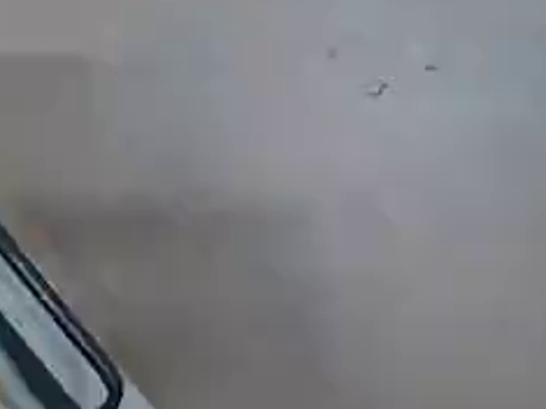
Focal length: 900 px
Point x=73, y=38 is 0.0 inches above the table.
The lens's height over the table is 22.6 inches.
